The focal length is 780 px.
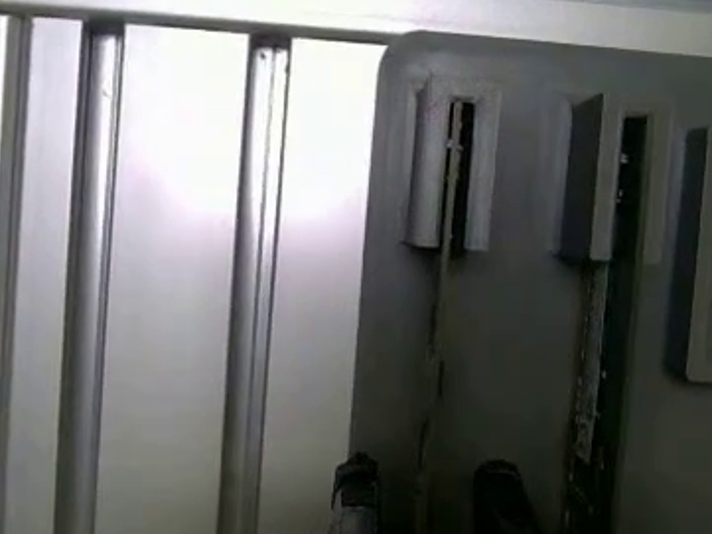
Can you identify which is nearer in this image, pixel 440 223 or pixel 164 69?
pixel 440 223

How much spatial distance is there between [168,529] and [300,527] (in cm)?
3.3

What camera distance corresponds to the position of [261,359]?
190 mm

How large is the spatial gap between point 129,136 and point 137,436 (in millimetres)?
72

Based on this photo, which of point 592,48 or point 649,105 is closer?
point 649,105

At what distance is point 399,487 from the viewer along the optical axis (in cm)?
18.2

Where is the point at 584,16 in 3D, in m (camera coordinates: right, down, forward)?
(0.055, -0.060, 0.185)

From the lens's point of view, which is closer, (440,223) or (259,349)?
(440,223)

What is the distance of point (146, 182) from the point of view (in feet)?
0.609

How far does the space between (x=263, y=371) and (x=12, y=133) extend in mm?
83

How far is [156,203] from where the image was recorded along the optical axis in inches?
7.32

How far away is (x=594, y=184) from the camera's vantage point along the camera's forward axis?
0.160 metres

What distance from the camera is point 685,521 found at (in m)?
0.184

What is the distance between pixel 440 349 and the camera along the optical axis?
17.8 cm

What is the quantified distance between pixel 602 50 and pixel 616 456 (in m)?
0.092

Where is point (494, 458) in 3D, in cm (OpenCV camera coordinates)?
(3.2, 4.5, 18.2)

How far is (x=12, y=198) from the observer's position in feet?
0.611

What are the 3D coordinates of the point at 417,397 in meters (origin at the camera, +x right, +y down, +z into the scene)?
(0.014, 0.030, 0.181)

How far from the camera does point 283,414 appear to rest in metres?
0.187

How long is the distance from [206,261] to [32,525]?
0.077 meters

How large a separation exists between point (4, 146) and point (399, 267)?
98 mm
